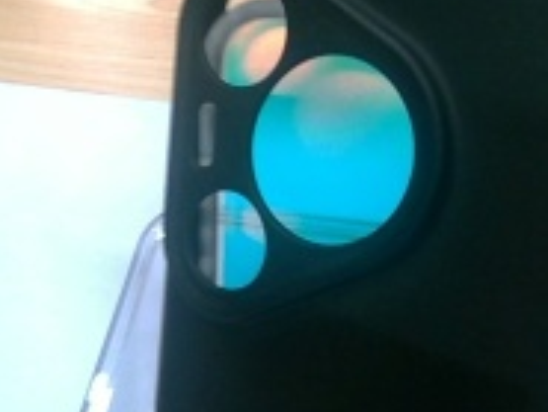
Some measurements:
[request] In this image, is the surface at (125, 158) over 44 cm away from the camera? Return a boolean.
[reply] False
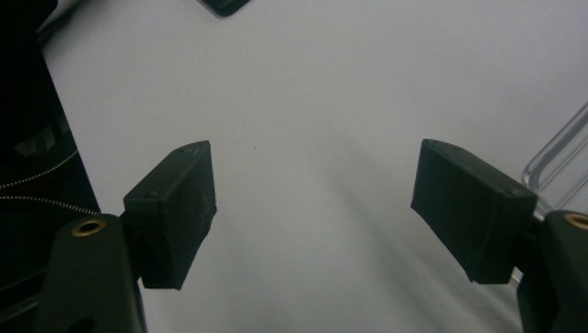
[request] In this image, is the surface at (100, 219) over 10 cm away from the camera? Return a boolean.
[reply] False
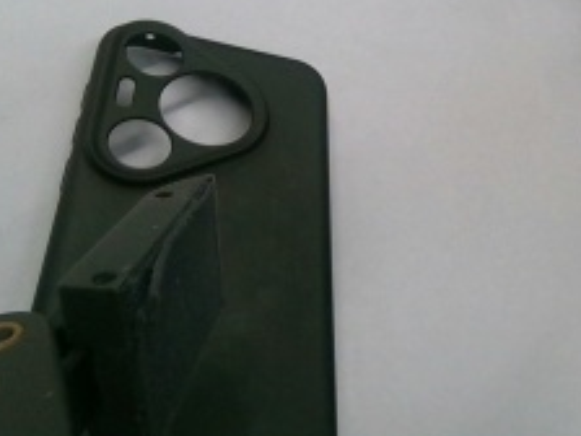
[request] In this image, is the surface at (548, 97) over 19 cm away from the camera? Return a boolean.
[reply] True
